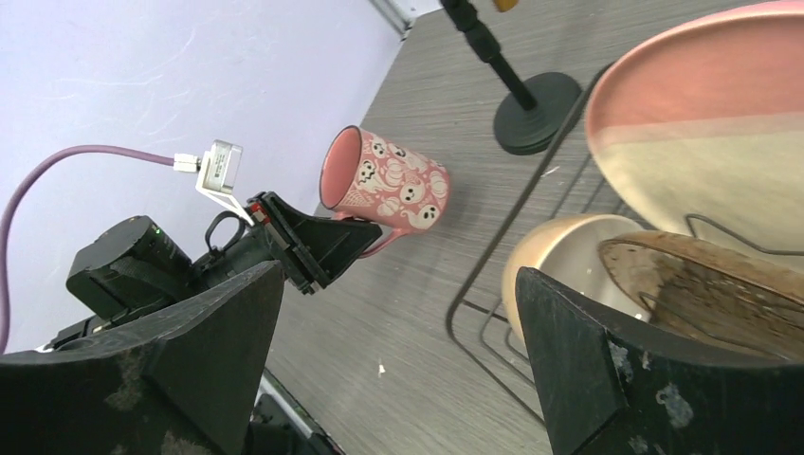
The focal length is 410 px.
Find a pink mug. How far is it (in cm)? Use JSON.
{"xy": [383, 187], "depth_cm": 39.6}
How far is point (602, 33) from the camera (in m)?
0.480
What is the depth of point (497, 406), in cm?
37.0
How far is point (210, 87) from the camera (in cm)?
67.1
